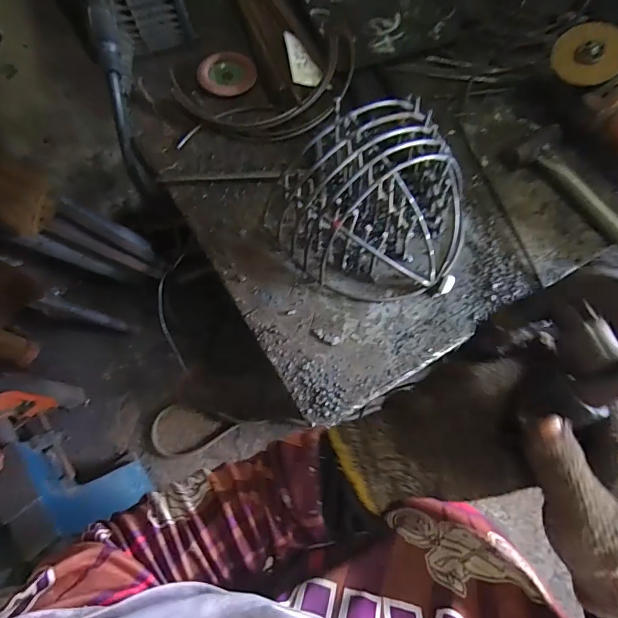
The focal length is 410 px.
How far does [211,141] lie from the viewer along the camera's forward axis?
55.1 centimetres

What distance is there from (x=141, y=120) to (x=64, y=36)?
1.809 ft

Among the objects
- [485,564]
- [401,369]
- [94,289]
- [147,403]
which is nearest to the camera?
[485,564]

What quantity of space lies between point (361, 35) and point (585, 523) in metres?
0.636

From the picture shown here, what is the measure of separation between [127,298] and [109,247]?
0.286m

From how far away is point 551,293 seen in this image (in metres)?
0.242

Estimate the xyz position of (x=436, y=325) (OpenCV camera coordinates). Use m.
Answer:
(0.144, 0.019, 0.457)

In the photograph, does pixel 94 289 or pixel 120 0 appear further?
pixel 94 289

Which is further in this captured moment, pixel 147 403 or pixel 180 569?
pixel 147 403

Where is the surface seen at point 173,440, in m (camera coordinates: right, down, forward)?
(-0.436, 0.423, 1.302)

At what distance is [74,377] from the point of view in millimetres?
1307

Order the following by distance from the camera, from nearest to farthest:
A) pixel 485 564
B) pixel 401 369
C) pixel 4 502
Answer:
pixel 485 564 → pixel 401 369 → pixel 4 502

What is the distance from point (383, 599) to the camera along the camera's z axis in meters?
0.247

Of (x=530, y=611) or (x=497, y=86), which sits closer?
(x=530, y=611)

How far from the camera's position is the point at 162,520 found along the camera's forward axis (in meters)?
0.264

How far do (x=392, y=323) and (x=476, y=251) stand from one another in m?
0.143

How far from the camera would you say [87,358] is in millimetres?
1325

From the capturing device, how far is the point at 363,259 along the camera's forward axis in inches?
18.72

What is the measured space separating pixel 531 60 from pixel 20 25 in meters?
0.971

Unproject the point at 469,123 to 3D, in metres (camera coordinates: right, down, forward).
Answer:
(0.222, -0.257, 0.561)

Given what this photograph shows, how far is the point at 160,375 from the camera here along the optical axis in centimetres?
136.4

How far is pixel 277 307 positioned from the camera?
0.468 metres

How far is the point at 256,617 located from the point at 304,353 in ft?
0.949
